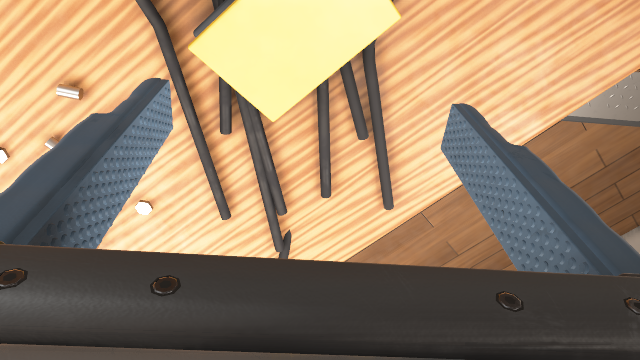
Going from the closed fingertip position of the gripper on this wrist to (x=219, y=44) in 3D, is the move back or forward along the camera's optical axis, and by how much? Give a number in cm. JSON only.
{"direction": "forward", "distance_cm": 26.7}

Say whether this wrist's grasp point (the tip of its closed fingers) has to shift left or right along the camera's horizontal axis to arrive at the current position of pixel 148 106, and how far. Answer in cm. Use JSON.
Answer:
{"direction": "left", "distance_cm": 6.2}

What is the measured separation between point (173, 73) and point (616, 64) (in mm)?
583

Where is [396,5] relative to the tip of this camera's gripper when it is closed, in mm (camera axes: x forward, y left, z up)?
(331, -98, 184)

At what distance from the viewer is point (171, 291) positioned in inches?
2.76

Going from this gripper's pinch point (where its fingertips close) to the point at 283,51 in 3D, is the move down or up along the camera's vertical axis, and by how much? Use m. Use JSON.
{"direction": "up", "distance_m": 0.115}

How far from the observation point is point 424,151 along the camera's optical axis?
639mm

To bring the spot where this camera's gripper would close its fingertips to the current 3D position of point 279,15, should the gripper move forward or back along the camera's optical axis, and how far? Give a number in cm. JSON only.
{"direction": "forward", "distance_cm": 26.1}

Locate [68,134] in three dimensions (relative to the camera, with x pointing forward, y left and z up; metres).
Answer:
(0.138, 0.079, 0.014)

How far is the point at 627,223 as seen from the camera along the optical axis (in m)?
1.663

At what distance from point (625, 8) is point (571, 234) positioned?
0.585m

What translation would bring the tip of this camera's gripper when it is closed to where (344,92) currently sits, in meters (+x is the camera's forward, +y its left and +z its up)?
(0.383, -0.037, 0.087)

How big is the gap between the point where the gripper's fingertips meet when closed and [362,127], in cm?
40.0

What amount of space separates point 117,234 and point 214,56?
36.3cm

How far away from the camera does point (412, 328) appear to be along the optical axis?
0.069m

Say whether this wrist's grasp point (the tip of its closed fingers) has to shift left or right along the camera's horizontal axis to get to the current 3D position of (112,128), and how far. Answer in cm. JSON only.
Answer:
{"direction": "left", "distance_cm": 6.4}

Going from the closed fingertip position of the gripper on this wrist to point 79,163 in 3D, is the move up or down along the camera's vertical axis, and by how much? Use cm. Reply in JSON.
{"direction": "down", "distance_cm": 2.6}

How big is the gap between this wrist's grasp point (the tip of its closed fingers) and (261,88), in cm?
33.1

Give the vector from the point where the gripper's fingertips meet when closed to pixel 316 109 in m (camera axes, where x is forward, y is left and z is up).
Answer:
(0.393, 0.001, 0.066)

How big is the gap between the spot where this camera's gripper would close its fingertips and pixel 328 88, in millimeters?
383
